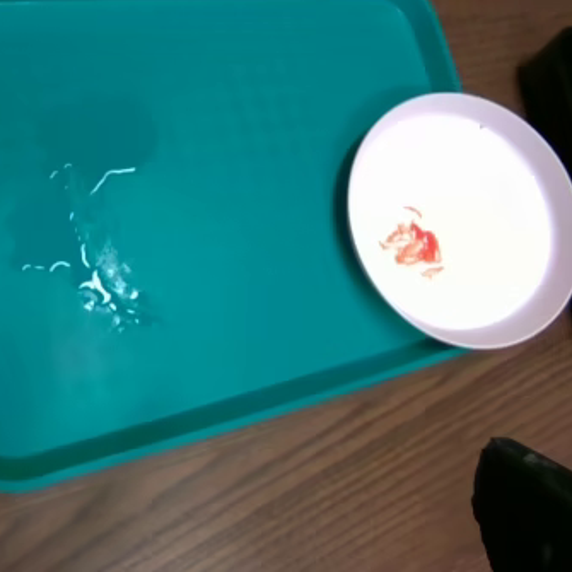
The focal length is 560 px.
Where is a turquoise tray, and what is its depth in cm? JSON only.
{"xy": [125, 111], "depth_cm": 35.8}
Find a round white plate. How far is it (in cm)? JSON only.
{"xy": [458, 173], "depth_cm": 42.0}
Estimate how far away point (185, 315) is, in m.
0.34
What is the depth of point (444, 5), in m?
0.47
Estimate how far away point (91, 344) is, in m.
0.32
